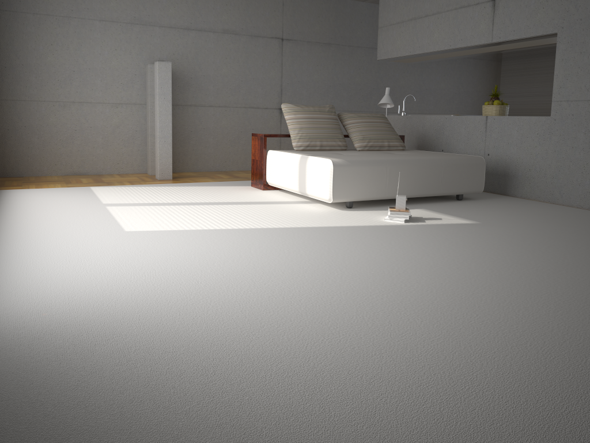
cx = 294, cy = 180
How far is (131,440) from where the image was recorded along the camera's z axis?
1.44m

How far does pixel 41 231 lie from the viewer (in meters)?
3.98

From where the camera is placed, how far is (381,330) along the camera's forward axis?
7.34ft

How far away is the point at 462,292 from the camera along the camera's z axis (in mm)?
2767

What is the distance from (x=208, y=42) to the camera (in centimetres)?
838

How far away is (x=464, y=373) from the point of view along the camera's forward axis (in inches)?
73.6

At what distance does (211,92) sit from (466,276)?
20.7ft

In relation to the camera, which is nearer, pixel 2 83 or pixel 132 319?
pixel 132 319

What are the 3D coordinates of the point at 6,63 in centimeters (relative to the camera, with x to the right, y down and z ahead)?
(-403, -164, 711)

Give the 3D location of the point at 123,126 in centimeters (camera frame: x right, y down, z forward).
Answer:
(-267, -85, 792)

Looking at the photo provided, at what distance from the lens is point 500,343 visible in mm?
2130

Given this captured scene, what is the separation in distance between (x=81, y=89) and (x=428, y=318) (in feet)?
22.1

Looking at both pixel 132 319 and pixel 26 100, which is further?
pixel 26 100

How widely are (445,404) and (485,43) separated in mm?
6054

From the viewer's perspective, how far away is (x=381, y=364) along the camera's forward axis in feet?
6.30

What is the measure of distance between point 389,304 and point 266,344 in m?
0.77

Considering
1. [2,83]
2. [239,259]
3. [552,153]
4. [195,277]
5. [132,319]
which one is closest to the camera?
[132,319]

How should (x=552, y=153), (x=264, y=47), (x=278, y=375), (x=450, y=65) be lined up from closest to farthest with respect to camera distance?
(x=278, y=375)
(x=552, y=153)
(x=264, y=47)
(x=450, y=65)

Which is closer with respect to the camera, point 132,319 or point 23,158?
point 132,319

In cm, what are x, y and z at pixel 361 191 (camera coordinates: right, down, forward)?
(69, 11, 526)

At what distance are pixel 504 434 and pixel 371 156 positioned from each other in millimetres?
4374

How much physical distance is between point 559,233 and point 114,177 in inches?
230

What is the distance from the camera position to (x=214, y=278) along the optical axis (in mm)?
2898
